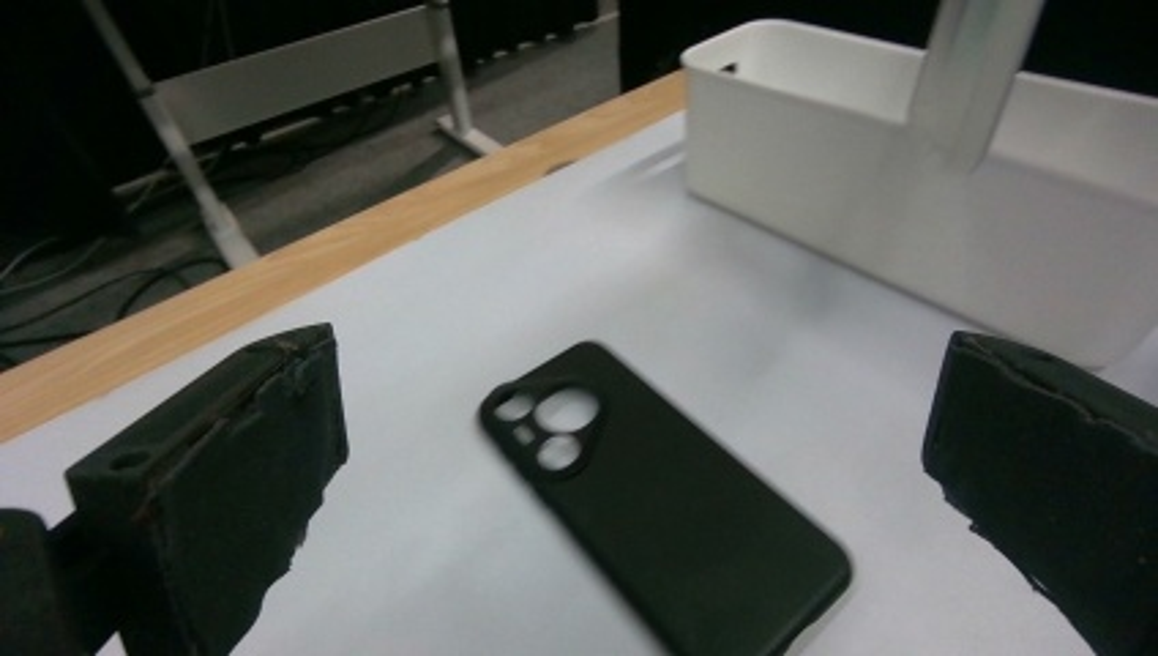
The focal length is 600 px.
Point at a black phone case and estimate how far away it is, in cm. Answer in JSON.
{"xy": [722, 564], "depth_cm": 22.2}
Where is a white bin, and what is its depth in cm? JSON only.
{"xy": [1014, 239], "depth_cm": 27.1}
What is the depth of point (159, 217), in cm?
165.2
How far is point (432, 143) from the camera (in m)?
1.879
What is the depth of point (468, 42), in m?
2.202
